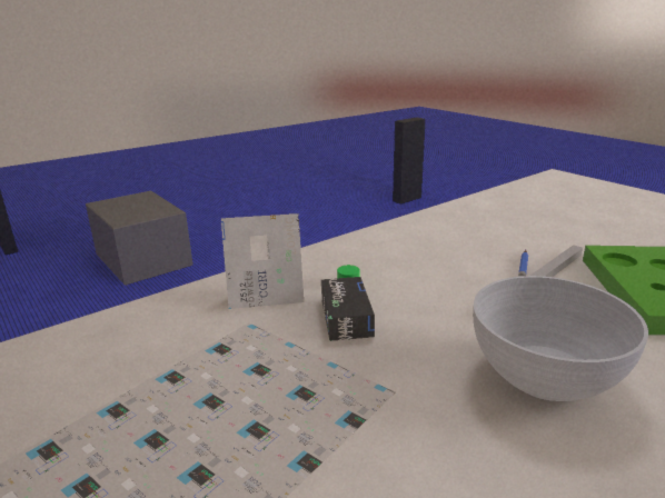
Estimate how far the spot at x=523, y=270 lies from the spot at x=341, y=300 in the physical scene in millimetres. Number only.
278
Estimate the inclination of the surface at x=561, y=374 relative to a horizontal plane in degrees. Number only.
82
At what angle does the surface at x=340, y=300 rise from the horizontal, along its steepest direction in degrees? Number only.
0
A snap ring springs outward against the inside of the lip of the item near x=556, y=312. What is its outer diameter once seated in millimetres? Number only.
150
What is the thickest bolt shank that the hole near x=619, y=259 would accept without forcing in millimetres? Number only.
45
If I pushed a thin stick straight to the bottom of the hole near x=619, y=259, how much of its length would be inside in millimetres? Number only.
8
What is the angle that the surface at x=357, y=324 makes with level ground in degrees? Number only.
90
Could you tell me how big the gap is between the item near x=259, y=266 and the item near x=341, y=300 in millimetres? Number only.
23
